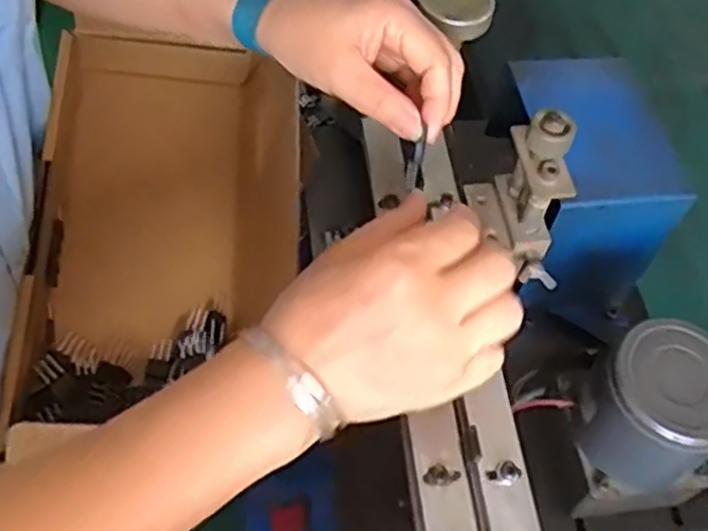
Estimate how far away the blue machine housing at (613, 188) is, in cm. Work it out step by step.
Endpoints: (566, 59), (613, 317)
Real size ≈ 19.6 cm
Apparent size = √((613 - 566)² + (317 - 59)²) = 262 px
Focal length ≈ 760 px
Depth = focal length × real size / apparent size = 760 × 19.6 / 262 = 56.9 cm
